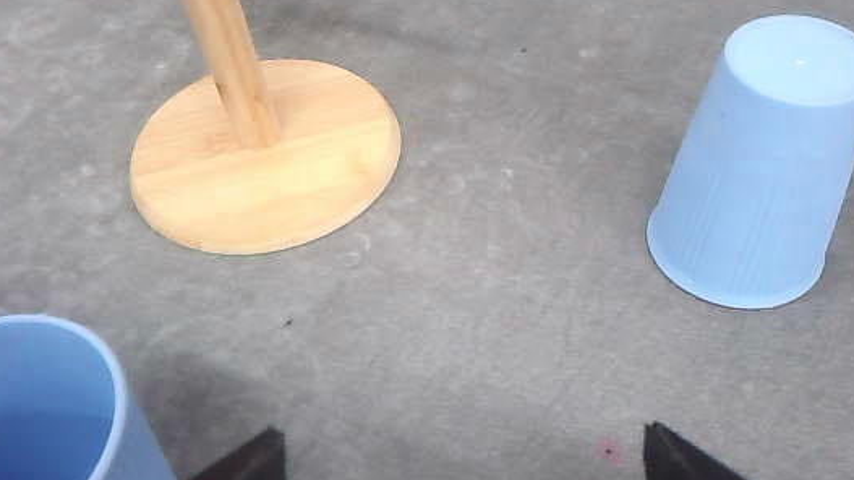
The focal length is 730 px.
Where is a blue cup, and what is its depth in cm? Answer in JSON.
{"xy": [742, 221], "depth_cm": 31.1}
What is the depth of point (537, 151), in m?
0.416
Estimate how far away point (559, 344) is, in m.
0.336
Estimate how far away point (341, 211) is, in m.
0.385
